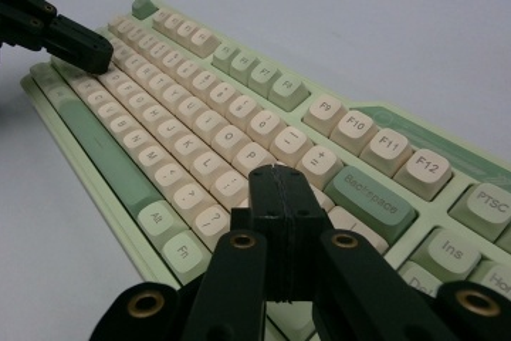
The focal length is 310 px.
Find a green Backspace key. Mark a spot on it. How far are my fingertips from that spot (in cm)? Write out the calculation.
Where the fingertips would meet: at (270, 188), depth: about 11.2 cm
Green Backspace key: at (372, 203), depth: about 13.0 cm
Ahead = object depth - fingertip depth = 13.0 - 11.2 = 1.8 cm
Right of the fingertips: about 4.5 cm
Down from the fingertips: about 0.8 cm
Distance = sqrt(ahead^2 + right^2 + down^2) = sqrt(1.8^2 + 4.5^2 + 0.8^2) = 4.9 cm
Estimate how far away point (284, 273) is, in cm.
7.8
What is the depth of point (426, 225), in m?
0.128
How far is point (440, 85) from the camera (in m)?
0.212
